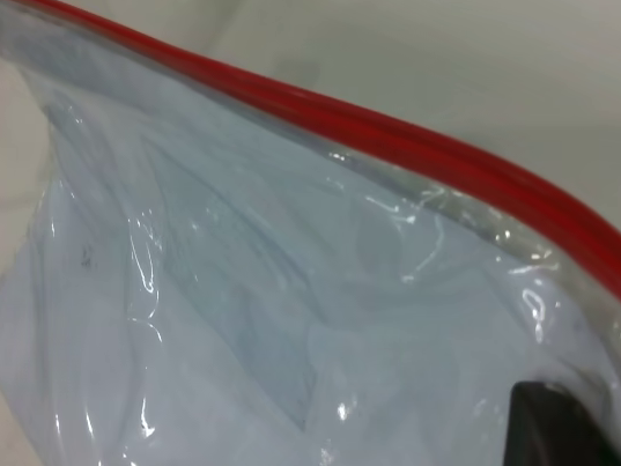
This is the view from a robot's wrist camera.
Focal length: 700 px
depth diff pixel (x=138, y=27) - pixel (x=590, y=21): 12.0 centimeters.
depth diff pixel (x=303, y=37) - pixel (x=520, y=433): 19.9 centimeters.
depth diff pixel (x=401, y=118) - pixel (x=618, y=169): 4.4 centimeters.
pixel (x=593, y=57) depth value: 24.5 centimeters.
